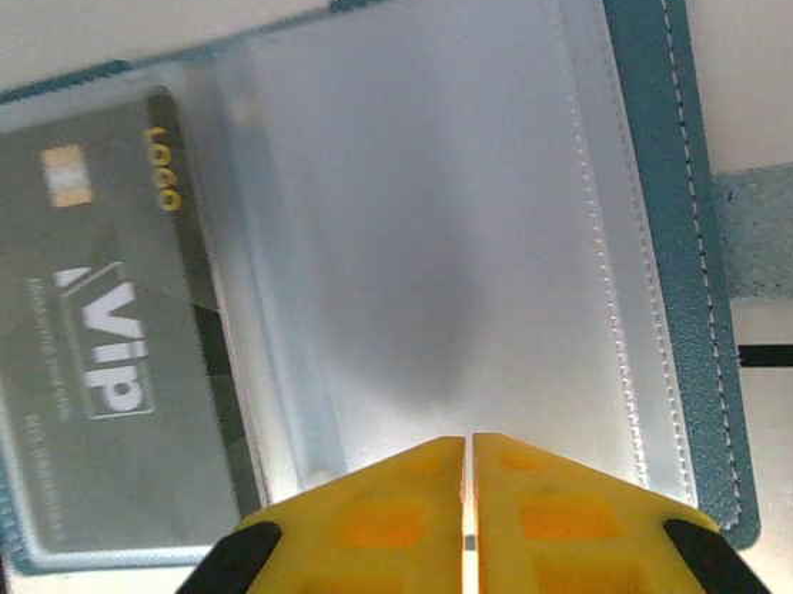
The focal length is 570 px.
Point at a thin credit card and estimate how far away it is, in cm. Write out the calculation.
Location: (129, 459)
Edges: (57, 122), (145, 550)
Size in the image = √((145 - 57)² + (550 - 122)²) = 437 px
Real size ≈ 8.8 cm
Distance = focal length × real size / size in the image = 570 × 8.8 / 437 = 11.5 cm
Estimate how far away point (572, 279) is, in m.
0.10
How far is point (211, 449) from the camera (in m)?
0.11
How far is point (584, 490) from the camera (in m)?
0.07
